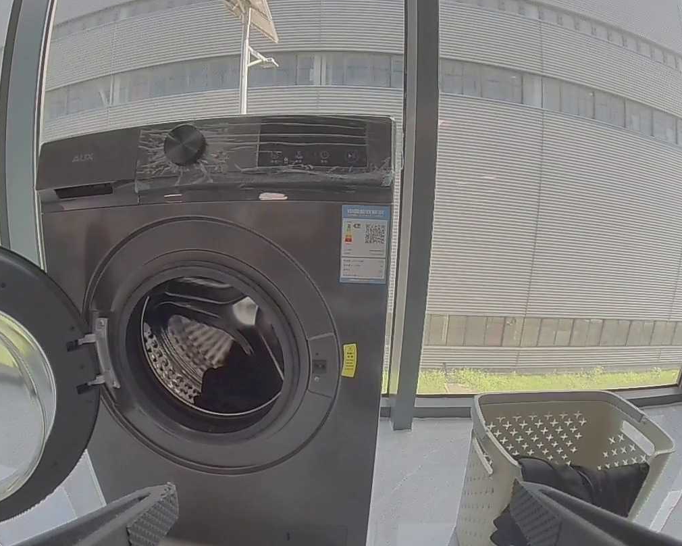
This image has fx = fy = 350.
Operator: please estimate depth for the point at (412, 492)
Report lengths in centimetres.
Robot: Somewhere near 82.1 centimetres.
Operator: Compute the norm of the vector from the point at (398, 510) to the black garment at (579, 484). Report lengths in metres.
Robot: Just about 0.495 metres.
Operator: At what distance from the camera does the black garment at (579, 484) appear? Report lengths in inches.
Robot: I'd say 16.1 inches.
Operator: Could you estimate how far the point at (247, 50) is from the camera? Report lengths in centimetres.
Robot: 102.1 centimetres.
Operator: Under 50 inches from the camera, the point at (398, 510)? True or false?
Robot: true
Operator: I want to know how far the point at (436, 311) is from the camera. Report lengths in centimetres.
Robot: Depth: 119.3 centimetres.
